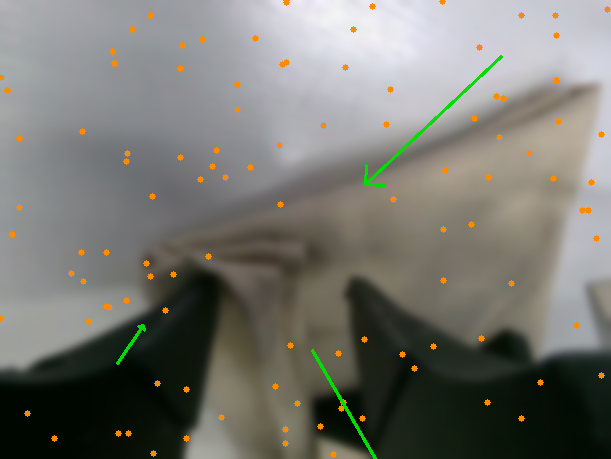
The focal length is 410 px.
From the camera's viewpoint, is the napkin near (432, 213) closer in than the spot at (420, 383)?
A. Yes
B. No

B.

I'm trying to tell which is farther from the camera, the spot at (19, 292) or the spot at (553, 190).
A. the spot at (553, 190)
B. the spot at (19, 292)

A.

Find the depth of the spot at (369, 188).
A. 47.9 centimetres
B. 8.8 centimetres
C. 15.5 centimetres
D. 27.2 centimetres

C.

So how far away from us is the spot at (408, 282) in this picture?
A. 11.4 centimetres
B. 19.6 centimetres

B.

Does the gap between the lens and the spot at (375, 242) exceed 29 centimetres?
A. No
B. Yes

A.

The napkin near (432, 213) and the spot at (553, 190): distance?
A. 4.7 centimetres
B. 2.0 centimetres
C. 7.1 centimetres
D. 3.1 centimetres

C.

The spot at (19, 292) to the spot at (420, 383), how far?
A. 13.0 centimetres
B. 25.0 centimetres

A.

